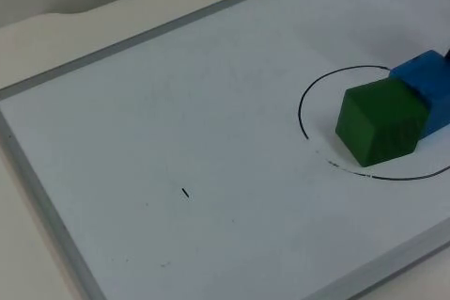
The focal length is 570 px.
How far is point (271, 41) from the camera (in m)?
0.64
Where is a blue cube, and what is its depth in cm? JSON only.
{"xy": [426, 72], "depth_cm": 49.7}
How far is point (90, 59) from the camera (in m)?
0.65
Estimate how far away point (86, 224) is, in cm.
50.1
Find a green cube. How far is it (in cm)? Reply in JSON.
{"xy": [384, 117], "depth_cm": 47.4}
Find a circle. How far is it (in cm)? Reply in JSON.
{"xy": [321, 101], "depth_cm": 56.8}
